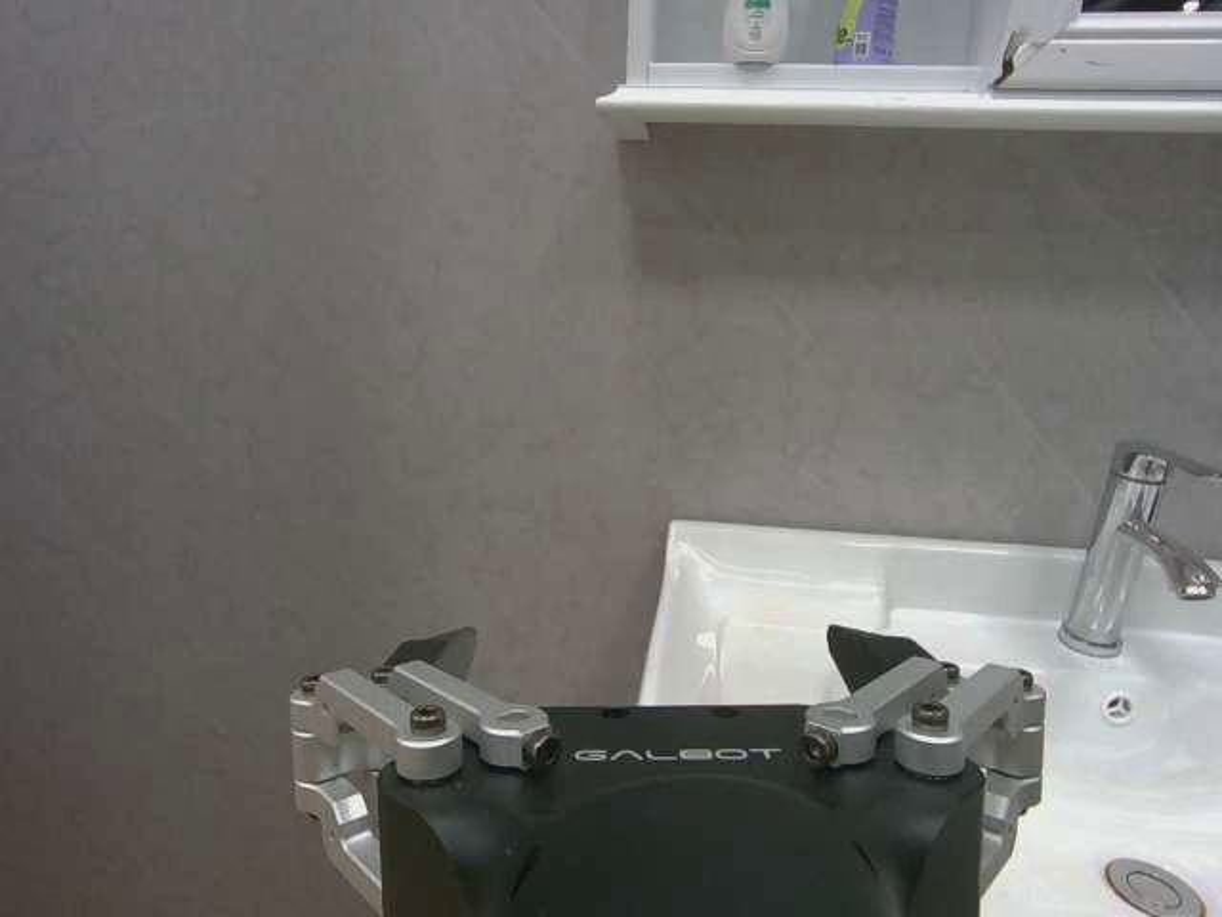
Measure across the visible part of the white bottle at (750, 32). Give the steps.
Actual span ≈ 4.8 cm
Opposite edges: (724, 32), (787, 32)
Apparent span = 787 − 724 = 63 px
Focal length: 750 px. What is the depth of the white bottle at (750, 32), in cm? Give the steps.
Depth = focal length × actual span / apparent span = 750 × 4.8 / 63 = 57.1 cm
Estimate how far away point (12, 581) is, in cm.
88.3
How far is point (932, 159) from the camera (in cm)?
65.1
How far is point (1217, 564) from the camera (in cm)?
69.5
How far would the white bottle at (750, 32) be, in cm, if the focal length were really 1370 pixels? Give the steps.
Depth = focal length × actual span / apparent span = 1370 × 4.8 / 63 = 104.4 cm
